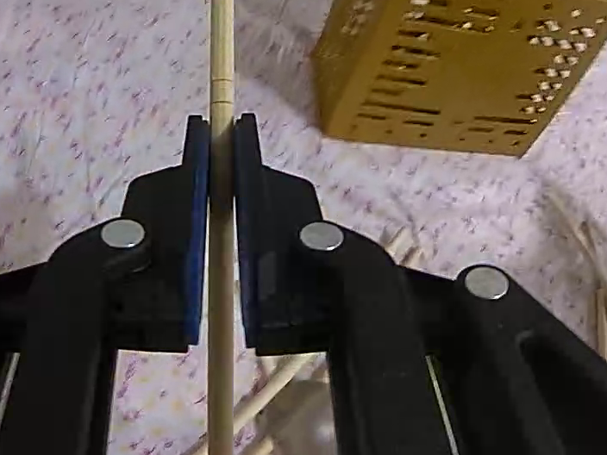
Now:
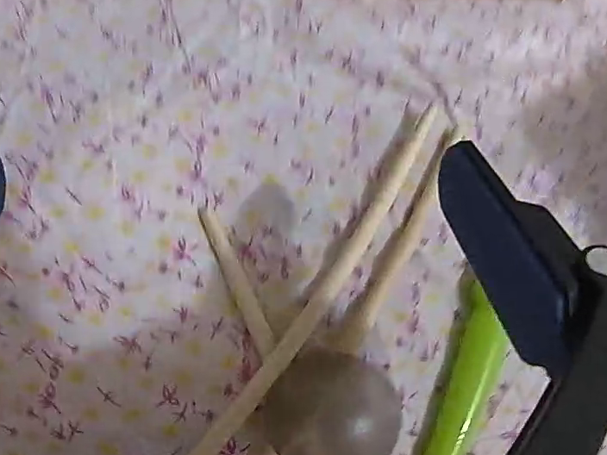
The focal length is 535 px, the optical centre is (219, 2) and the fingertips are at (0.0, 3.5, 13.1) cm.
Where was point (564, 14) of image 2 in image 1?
[519, 170]
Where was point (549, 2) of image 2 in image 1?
[509, 159]
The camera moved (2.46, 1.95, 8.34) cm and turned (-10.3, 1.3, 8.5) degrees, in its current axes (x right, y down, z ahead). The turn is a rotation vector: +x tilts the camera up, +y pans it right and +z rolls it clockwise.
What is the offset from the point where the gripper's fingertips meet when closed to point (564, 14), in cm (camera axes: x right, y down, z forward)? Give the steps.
Match in image 1: (519, 170)
Lens distortion: too large to triangulate
Depth ≈ 23.1 cm
Right of the camera ≈ 17.6 cm
Down from the camera ≈ 0.6 cm
From the fingertips = (right, down, depth) - fingertips = (17.6, 0.6, 23.1) - (0.0, 3.5, 13.1) = (17.6, -2.9, 10.0) cm
Between the fingers? no
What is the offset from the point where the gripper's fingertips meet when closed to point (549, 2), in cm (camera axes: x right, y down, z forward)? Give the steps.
Match in image 1: (509, 159)
Lens distortion: too large to triangulate
Depth ≈ 23.7 cm
Right of the camera ≈ 17.0 cm
Down from the camera ≈ 0.0 cm
From the fingertips = (right, down, depth) - fingertips = (17.0, 0.0, 23.7) - (0.0, 3.5, 13.1) = (17.0, -3.5, 10.6) cm
Between the fingers? no
